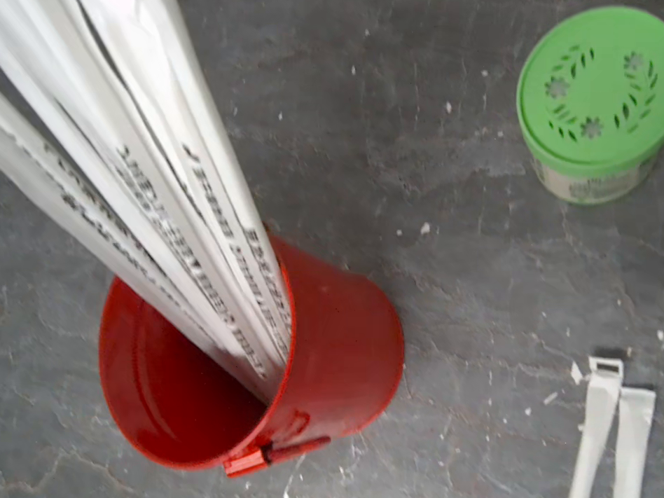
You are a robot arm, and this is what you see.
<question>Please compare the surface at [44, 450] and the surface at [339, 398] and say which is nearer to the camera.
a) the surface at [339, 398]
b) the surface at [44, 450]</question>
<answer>a)</answer>
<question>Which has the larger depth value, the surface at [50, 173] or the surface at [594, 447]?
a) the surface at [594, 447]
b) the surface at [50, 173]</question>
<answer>a)</answer>
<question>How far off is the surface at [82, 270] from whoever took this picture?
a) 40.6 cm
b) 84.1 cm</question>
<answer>a)</answer>
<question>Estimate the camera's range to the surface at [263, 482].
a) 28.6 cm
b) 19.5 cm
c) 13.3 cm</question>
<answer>a)</answer>
